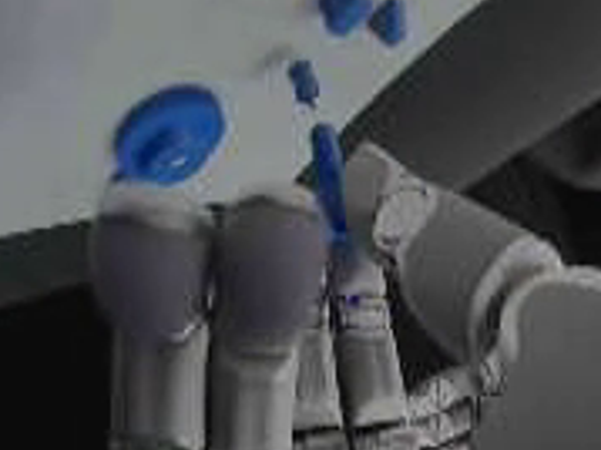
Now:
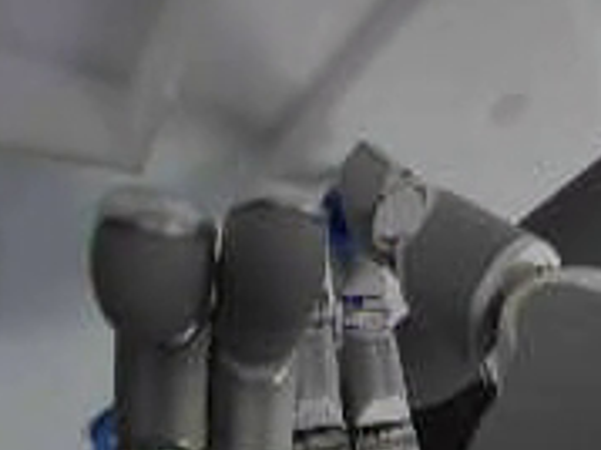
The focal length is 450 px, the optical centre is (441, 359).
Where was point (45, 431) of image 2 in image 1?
[68, 131]
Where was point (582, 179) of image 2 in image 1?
out of view
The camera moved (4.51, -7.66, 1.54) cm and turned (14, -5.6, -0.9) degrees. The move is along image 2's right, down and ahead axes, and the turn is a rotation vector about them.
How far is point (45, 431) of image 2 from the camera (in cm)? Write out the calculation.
In image 1: (68, 131)
Lens distortion: too large to triangulate
Depth ≈ 17.8 cm
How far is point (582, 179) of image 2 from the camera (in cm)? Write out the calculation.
In image 1: out of view, so can't triangulate
Depth ≈ 24.9 cm
